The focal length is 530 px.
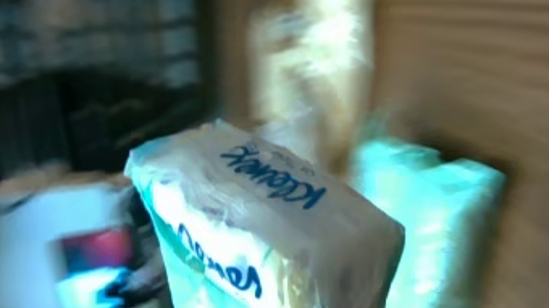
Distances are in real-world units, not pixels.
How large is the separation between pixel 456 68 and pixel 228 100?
44.4 centimetres

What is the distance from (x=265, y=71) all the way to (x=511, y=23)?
21.1cm

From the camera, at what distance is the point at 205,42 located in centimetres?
63.1

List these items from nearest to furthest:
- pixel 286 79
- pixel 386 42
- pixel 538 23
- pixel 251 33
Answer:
pixel 538 23 < pixel 386 42 < pixel 286 79 < pixel 251 33

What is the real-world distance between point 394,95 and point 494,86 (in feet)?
0.240

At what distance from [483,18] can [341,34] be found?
3.67 inches

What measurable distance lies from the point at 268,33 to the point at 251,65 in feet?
0.508

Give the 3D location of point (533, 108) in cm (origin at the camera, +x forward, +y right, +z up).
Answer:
(16.6, 8.6, 1.5)

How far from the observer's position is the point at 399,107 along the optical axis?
0.826ft

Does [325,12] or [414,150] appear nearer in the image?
[414,150]

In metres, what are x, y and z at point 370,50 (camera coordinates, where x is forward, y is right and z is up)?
(0.273, 0.051, 0.054)

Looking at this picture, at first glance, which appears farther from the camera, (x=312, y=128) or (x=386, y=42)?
(x=312, y=128)

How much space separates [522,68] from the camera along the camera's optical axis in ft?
0.557

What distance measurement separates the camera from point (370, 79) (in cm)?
27.7

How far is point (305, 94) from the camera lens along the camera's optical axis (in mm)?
290

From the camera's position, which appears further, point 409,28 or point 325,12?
point 325,12

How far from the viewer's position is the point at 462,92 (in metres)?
0.202

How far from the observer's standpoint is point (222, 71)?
633 millimetres

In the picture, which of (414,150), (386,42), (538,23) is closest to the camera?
(538,23)

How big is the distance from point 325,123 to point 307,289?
0.708 ft

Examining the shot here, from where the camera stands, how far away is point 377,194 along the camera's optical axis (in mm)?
223

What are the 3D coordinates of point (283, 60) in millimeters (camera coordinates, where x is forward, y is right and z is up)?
(326, 7, 57)

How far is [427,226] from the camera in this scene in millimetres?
192
